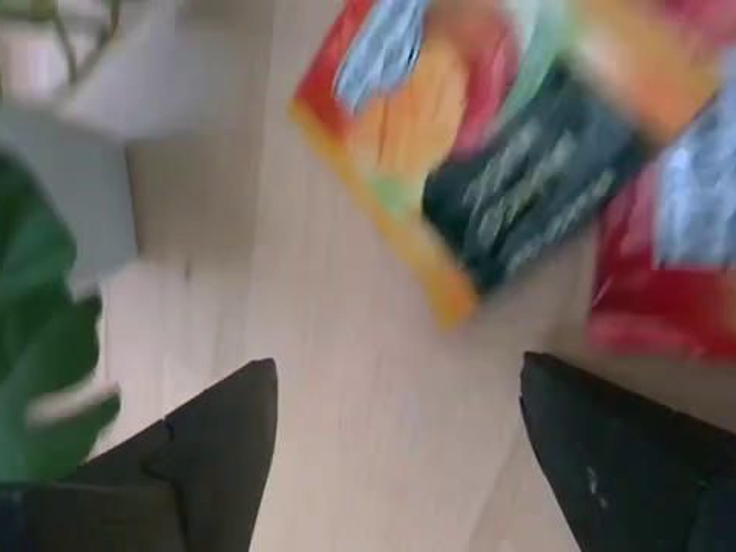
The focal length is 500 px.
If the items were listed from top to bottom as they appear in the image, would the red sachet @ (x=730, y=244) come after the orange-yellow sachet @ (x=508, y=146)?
yes

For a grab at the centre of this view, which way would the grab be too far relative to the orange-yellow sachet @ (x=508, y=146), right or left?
left

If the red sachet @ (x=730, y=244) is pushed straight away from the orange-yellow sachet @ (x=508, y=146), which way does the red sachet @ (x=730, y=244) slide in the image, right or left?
right

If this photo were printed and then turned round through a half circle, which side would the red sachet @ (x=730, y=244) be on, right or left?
left

